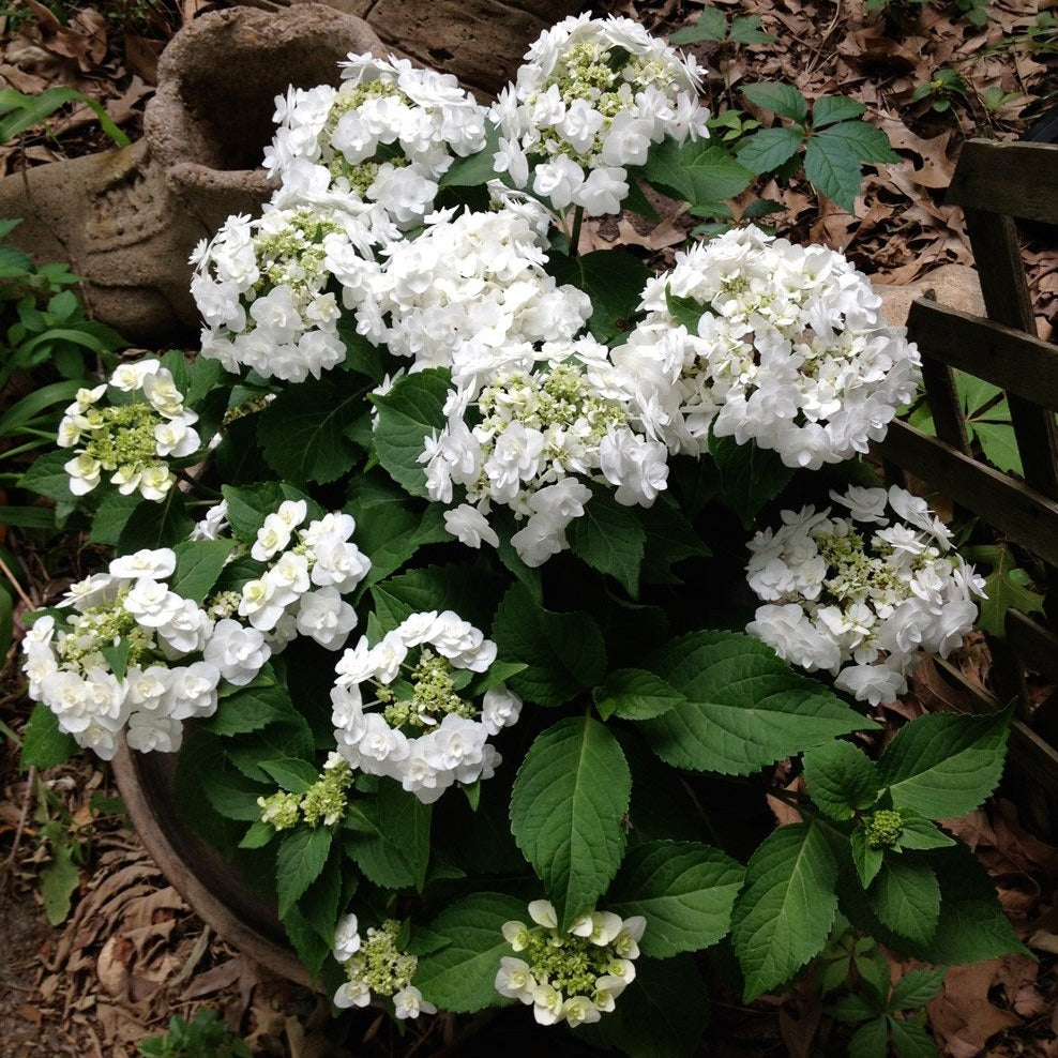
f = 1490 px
Prompt: Quick check: how far is the green leaf located at (740, 707) from the spot at (851, 771) in inches?
Response: 2.8 in

Prompt: distance camera the green leaf located at (740, 707)
In inches, please.
Response: 33.4 in

Prompt: Camera-to-spot at (286, 609) range in inches?
Response: 34.3 in

Prompt: So how far is the spot at (286, 609) from the spot at (319, 674) in inches?
Response: 2.8 in

Prompt: Is distance camera to the spot at (609, 529) smaller than 20 in? (Y/N)
Response: N

Prompt: What's the depth to the spot at (319, 674) in inches?
Response: 36.5 in

